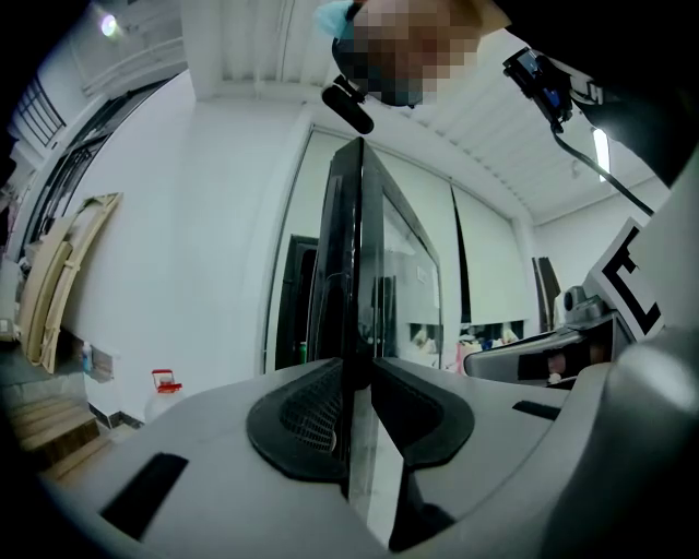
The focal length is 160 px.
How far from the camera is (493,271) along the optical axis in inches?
67.02

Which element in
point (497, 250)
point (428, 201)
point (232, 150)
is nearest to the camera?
point (232, 150)

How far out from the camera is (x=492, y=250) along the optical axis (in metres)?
1.77

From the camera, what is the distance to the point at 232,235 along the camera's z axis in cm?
74.3

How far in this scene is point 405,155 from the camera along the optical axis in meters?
1.51

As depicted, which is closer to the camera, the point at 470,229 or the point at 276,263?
the point at 276,263

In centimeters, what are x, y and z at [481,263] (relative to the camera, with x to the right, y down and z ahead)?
(150.9, -17.7, 162.6)

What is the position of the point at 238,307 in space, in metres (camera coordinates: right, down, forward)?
(-0.548, 0.139, 0.705)

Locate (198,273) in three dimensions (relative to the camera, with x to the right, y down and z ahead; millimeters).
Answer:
(-769, -27, 652)

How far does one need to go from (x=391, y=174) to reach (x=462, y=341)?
1.73 metres

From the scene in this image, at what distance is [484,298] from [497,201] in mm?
1758

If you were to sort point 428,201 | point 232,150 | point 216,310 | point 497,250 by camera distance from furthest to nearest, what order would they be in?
point 497,250, point 428,201, point 232,150, point 216,310

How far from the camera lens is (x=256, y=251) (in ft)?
2.49

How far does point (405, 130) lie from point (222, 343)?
7.450ft

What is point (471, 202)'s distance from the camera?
181.2cm

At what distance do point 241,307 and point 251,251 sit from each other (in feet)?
0.92

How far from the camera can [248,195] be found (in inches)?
31.54

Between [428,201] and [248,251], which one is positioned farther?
[428,201]

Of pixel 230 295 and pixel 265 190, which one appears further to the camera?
pixel 265 190

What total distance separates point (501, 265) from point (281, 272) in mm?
2669

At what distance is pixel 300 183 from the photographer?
107.2 cm

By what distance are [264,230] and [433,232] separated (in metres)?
1.39

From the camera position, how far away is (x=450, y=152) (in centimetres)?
146.8
